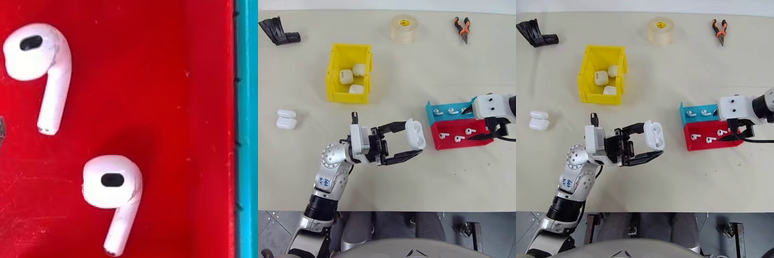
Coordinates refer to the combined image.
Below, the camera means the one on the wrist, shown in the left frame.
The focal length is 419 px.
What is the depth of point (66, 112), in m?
0.16
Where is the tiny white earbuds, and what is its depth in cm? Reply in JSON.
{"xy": [42, 57], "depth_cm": 13.8}
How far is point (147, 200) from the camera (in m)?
0.17
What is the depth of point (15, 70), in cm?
14.0
